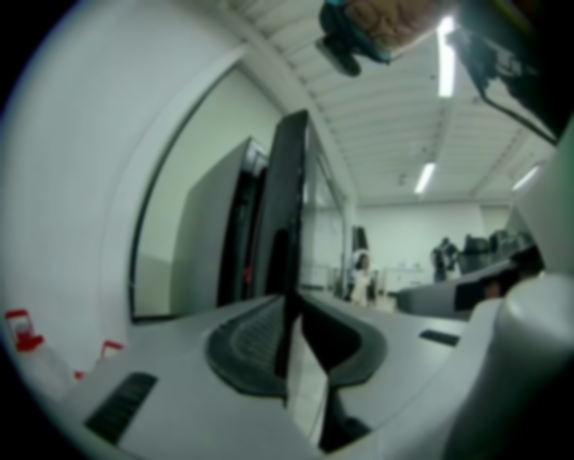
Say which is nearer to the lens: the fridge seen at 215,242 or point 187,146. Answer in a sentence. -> That would be the fridge seen at 215,242.
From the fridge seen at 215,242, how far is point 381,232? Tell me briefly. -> Estimated: 4.53 m.
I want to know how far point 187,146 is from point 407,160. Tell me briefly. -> About 3.54 m.
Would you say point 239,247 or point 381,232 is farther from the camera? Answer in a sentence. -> I'd go with point 381,232.
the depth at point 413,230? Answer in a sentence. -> The camera is 3.17 m from point 413,230.
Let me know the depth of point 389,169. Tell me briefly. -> Maybe 2.55 m.
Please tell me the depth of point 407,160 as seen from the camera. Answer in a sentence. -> It's about 2.11 m away.
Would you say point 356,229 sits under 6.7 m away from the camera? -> yes
